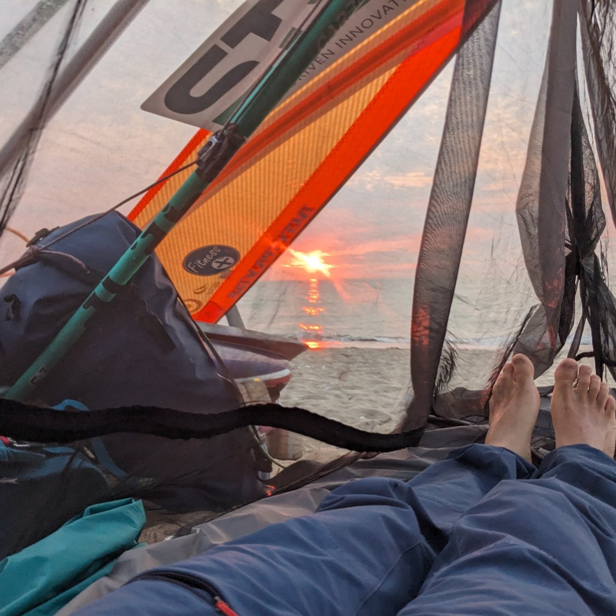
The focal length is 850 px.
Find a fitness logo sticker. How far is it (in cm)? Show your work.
Pixel: (211, 260)
Opposite edges: (183, 265), (239, 254)
Apparent size = √((239 − 183)² + (265 − 254)²) = 57 px
Actual size ≈ 23.0 cm
Distance = focal length × actual size / apparent size = 850 × 23.0 / 57 = 343.0 cm
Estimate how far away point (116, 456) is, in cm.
328.1
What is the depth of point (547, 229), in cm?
377.0
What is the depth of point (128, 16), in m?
2.934
